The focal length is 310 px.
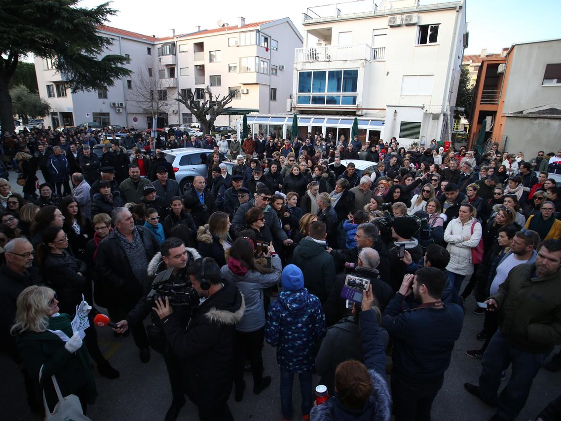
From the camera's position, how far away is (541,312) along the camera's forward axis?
2606 millimetres

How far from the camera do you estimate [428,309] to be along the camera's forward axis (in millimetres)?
2296

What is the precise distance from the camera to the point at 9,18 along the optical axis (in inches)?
652

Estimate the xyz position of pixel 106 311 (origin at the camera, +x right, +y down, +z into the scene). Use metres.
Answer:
(-2.79, 1.61, 4.86)

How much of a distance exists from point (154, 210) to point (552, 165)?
14.6 meters

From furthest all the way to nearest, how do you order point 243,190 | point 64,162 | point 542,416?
1. point 64,162
2. point 243,190
3. point 542,416

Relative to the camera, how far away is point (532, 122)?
732 inches

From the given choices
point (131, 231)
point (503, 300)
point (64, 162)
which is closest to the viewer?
point (503, 300)

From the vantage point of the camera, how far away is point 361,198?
6.23m

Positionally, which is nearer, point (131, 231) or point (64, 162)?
point (131, 231)

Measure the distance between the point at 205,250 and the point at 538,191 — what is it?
5.92 meters

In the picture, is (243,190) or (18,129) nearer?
(243,190)

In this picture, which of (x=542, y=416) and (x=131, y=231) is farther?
(x=131, y=231)

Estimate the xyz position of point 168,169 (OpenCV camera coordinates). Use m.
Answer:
(-3.02, -1.10, 8.16)

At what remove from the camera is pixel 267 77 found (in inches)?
1450

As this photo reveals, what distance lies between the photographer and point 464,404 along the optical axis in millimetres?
3266

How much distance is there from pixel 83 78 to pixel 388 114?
21.5 meters

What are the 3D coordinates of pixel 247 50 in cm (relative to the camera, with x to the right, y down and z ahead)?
(-386, -1852, 3531)

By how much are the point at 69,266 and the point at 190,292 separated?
71.3 inches

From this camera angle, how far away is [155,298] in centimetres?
235

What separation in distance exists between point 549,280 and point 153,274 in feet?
11.6

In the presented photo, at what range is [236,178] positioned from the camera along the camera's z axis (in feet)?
19.2

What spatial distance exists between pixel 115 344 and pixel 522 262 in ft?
17.0
